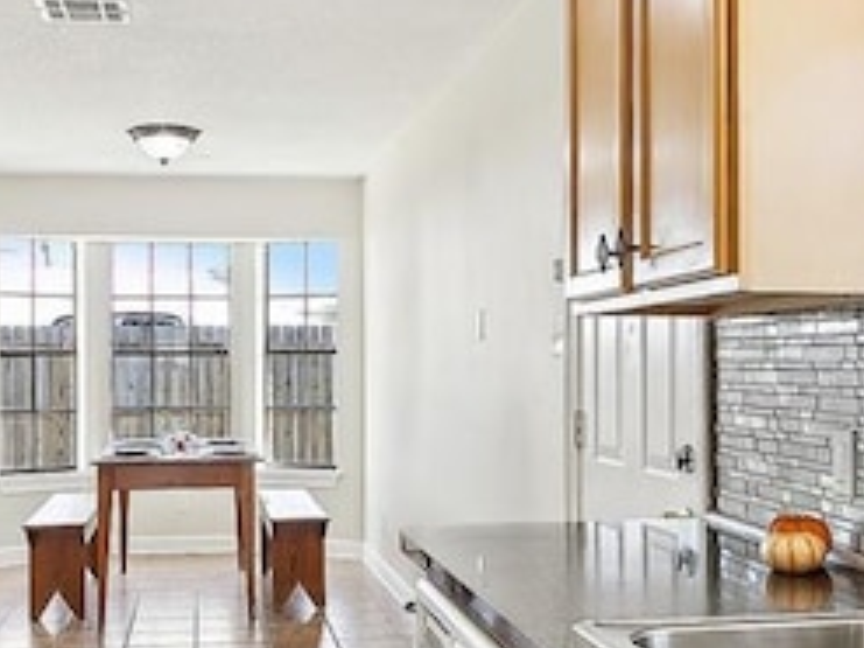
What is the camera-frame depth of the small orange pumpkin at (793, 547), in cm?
216.2
